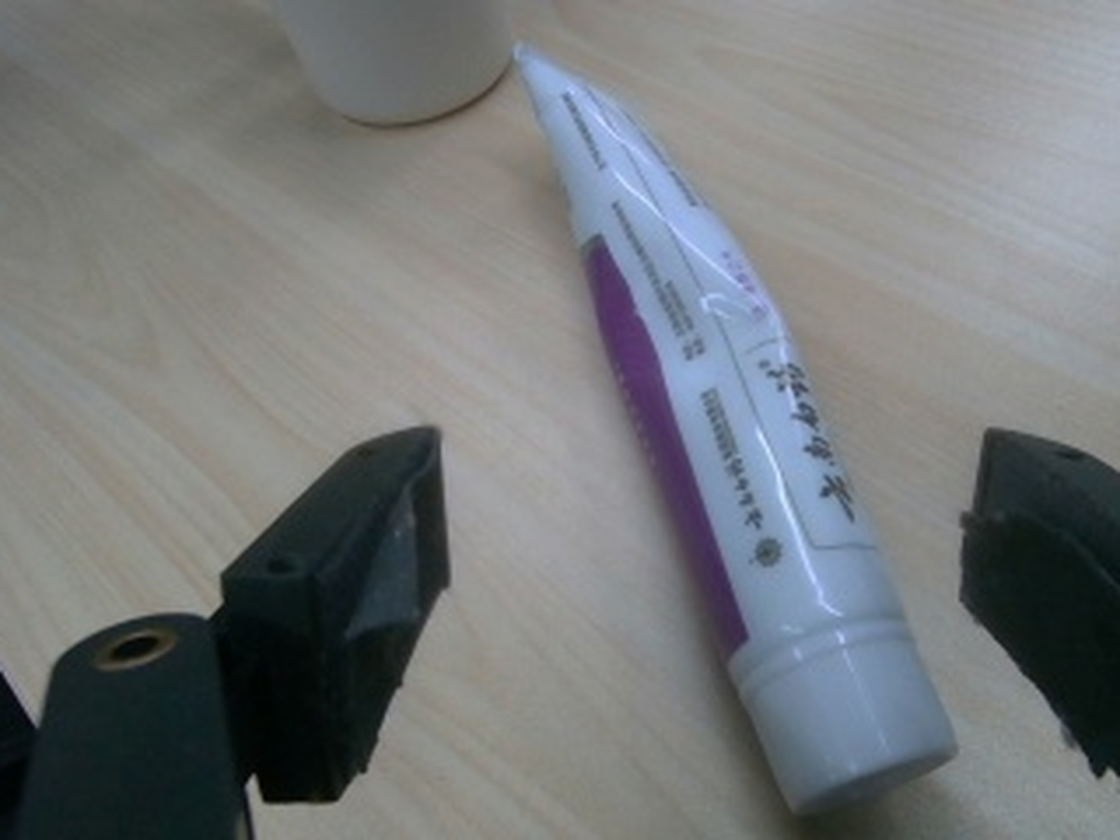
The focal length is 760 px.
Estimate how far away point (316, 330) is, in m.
0.20
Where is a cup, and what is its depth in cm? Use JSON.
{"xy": [404, 61], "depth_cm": 22.7}
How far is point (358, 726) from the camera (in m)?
0.07
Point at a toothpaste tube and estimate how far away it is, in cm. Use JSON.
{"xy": [831, 677], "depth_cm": 11.3}
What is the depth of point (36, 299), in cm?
22.1
